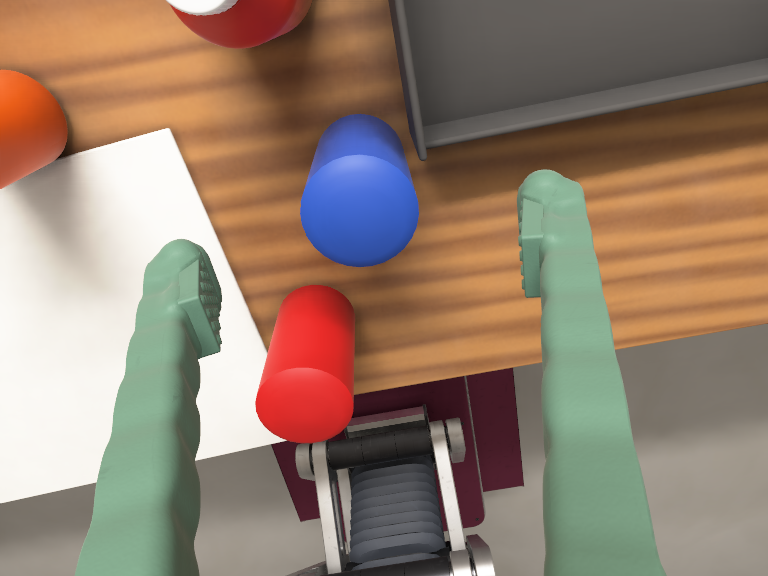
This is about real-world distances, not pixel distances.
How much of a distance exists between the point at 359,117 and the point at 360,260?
9.6 centimetres

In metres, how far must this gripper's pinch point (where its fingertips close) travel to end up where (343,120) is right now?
0.144

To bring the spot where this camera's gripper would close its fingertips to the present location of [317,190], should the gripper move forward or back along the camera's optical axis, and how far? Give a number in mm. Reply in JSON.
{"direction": "forward", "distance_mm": 53}

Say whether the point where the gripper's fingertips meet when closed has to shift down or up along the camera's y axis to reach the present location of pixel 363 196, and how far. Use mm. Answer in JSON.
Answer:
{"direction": "up", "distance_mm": 23}

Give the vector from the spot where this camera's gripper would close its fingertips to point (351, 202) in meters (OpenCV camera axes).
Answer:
(-0.007, -0.021, 0.055)

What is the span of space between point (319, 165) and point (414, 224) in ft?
0.159

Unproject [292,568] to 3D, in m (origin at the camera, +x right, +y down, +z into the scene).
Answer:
(-0.281, 0.861, 1.648)

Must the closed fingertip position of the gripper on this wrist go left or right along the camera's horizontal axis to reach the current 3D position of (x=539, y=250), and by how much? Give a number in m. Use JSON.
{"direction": "right", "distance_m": 0.045}

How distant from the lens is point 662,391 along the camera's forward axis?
136.8 centimetres

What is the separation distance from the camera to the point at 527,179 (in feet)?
0.511

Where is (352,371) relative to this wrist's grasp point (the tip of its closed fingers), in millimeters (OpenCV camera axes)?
(-11, 63, 131)

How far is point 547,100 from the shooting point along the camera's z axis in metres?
0.298

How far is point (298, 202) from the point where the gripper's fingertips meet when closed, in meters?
0.163

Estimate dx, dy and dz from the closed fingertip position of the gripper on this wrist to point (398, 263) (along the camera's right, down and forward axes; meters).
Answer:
(0.016, 0.000, 0.174)

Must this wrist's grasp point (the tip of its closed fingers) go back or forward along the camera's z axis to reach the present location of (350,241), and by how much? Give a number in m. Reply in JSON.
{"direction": "forward", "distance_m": 0.063}

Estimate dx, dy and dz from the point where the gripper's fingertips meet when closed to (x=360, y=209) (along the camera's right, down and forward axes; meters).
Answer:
(-0.004, -0.018, 0.056)

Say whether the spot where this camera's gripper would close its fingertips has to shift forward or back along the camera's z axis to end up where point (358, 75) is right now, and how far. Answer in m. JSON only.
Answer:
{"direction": "forward", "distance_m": 0.120}

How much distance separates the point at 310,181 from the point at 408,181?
0.042 meters

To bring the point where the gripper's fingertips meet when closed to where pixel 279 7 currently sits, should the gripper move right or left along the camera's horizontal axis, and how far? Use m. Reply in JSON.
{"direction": "left", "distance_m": 0.032}

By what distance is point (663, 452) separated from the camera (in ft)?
4.826
